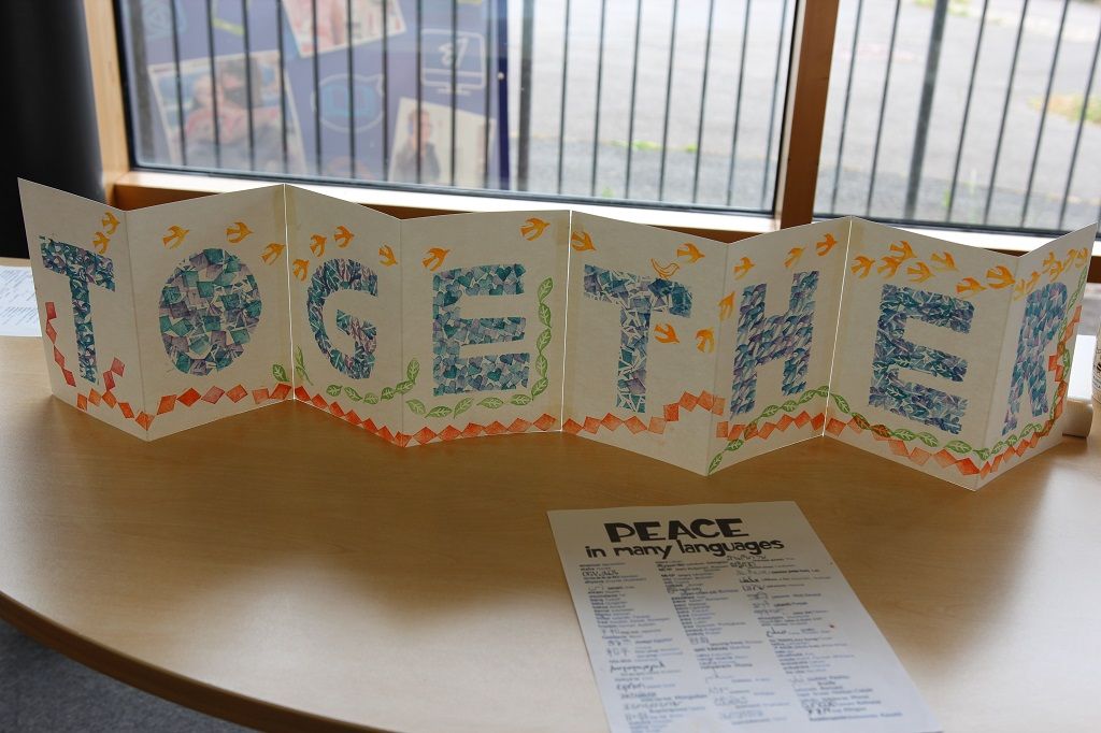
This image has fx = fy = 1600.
3D dist the cream paper panel located at (918, 349) to the blue mosaic letter located at (1035, 349) = 0.10 m
the cream paper panel located at (918, 349) est. width = 0.14 m
bigger object the cream paper panel located at (918, 349) | the blue mosaic letter located at (1035, 349) = The cream paper panel
the blue mosaic letter located at (1035, 349) distance from viewpoint = 1.42 m
depth reading for the cream paper panel located at (918, 349) = 1.42 m
